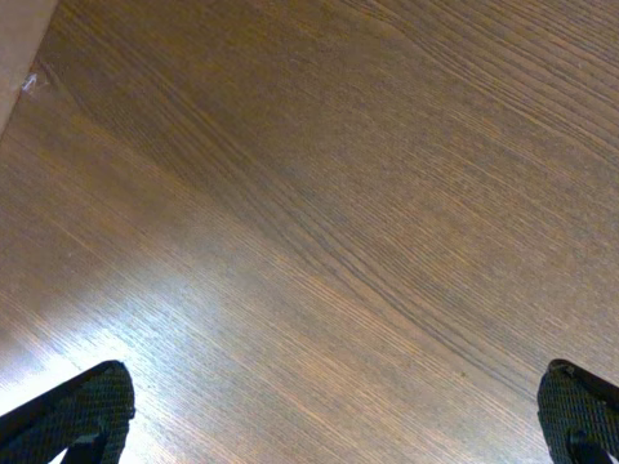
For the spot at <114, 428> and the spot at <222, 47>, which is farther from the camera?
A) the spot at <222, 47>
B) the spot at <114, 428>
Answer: A
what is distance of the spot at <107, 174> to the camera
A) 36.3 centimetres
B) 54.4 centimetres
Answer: A
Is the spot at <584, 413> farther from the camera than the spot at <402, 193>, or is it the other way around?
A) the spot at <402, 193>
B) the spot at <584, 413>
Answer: A
